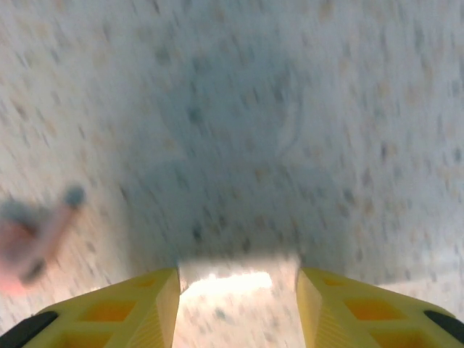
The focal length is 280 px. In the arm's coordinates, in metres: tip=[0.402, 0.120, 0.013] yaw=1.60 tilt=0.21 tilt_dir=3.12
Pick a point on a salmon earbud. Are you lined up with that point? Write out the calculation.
Salmon earbud: at (32, 240)
Spot straight below the gripper: (237, 280)
Gap right in the image: about -0.066 m
Gap up in the image: about 0.015 m
Image right, in the arm's axes = (cos(yaw), sin(yaw)) = (cos(1.60), sin(1.60)) = (-0.029, 1.000)
Image up, in the arm's axes = (-sin(yaw), cos(yaw)) = (-1.000, -0.029)
Move = gap right * image right + gap up * image up = -0.066 * (-0.029, 1.000) + 0.015 * (-1.000, -0.029) = (-0.013, -0.066) m
Target = tip + move = (0.402, 0.120) + (-0.013, -0.066) = (0.389, 0.054) m
Distance to move = sqrt((-0.013)^2 + (-0.066)^2) = 0.067 m
Lined up (within 0.02 m)? 0.067 >= 0.02, so no
